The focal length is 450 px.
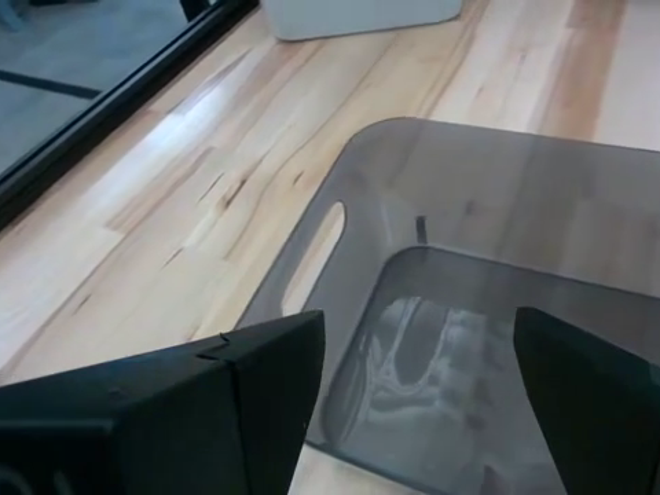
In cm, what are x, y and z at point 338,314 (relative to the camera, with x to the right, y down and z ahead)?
(0.5, 3.5, 23.7)

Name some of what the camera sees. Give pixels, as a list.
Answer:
- empty clear grey tray [510, 151]

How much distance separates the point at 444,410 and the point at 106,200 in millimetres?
274

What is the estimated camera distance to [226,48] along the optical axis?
0.442 m

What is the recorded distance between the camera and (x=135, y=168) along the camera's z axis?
35.1cm

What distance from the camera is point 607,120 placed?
285 millimetres

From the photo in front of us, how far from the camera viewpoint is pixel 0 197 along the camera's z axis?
0.336 m

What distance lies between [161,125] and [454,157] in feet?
0.787

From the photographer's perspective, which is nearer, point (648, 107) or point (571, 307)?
point (571, 307)

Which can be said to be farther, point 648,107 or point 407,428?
point 648,107

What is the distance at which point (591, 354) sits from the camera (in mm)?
73

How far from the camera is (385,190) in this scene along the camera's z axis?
28.4 centimetres

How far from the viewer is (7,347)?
0.888 feet

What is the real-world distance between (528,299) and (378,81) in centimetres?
22.3

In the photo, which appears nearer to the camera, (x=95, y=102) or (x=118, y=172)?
(x=118, y=172)

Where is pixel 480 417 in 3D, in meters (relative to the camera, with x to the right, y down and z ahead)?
(0.067, 0.075, 0.190)

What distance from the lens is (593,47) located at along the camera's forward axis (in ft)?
1.103

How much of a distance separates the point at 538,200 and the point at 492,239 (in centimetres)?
4.1
